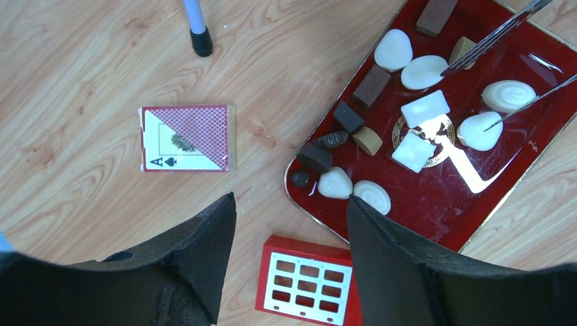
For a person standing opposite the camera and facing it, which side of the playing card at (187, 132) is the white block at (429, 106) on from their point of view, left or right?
left
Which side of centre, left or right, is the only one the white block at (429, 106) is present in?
right
